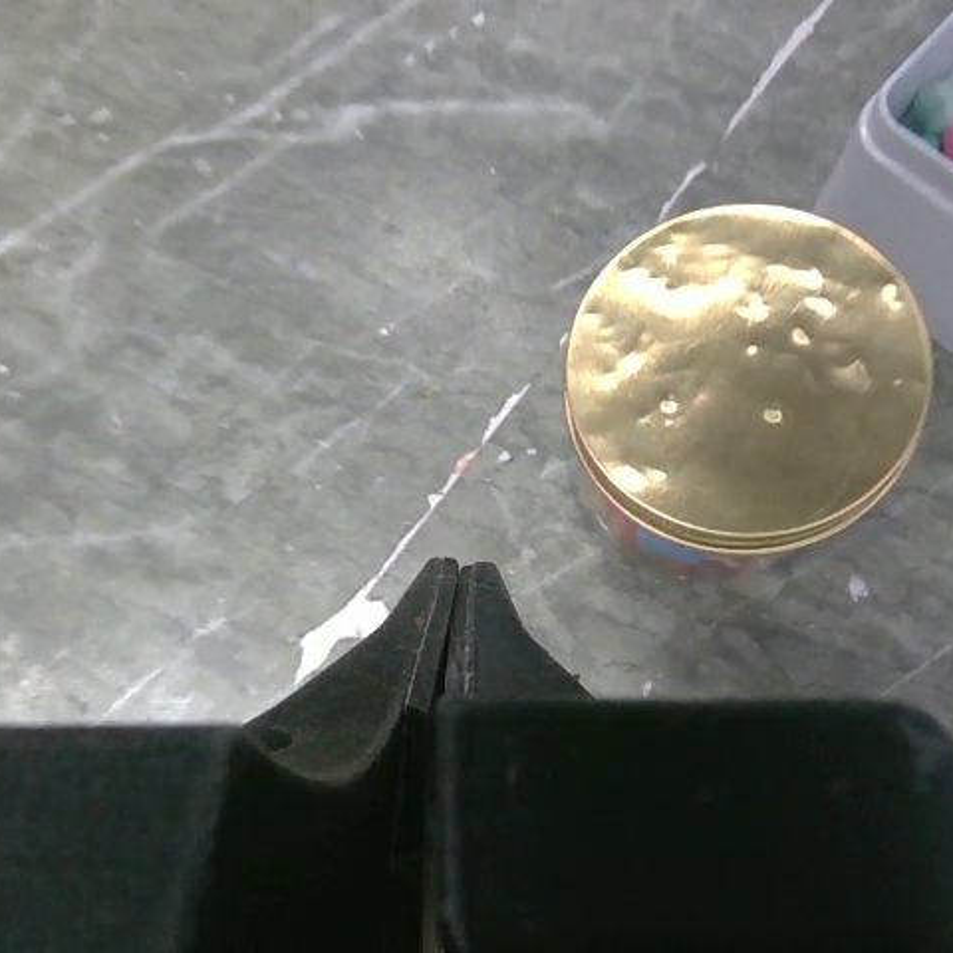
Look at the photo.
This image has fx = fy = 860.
How much jaw opening does the gold lid at (745, 342) require in cm? -> 8.0 cm
Estimate depth: the gold lid at (745, 342). I need it in cm. -> 20.0 cm
